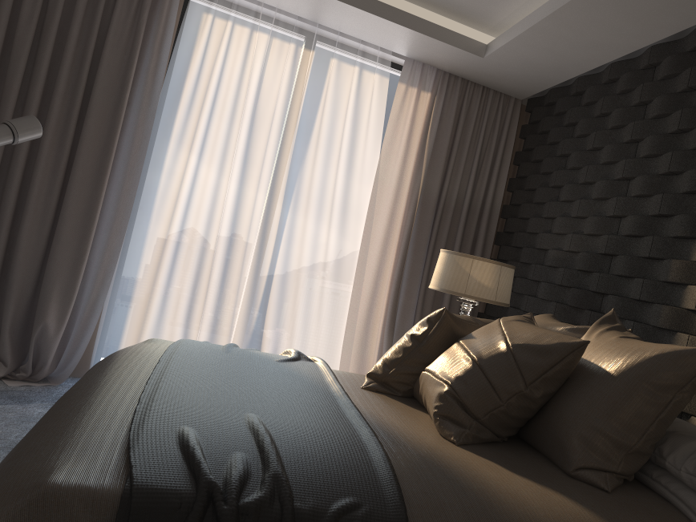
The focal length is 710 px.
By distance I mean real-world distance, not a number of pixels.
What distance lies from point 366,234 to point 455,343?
2487 mm

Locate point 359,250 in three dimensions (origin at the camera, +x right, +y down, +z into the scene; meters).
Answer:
(0.08, -0.07, 4.86)

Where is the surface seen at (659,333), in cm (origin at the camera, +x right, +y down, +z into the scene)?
(134, 32, 291)

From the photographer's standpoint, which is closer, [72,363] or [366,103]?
[72,363]

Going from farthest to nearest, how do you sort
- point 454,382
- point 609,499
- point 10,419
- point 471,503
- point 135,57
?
point 135,57, point 10,419, point 454,382, point 609,499, point 471,503

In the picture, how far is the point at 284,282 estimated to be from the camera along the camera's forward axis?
15.6ft

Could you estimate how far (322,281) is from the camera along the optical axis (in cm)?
482

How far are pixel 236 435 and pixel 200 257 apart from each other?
294 centimetres

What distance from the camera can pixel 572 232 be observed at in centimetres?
391

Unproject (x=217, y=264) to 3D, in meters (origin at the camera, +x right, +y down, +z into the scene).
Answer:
(-0.82, 0.02, 4.65)

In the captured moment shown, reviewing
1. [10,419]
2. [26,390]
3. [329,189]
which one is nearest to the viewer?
[10,419]

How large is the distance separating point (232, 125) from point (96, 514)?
3407 mm

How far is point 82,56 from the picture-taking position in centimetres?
422

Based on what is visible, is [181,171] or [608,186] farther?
[181,171]

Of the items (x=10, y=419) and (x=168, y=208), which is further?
(x=168, y=208)

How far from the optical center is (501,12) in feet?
13.3

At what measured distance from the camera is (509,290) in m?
3.79

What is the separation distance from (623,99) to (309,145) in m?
2.01

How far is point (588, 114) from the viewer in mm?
4053

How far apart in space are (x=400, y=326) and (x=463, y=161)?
126 cm

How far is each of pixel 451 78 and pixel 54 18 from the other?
8.16 ft

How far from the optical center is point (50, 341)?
4112 mm

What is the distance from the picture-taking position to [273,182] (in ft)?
15.3
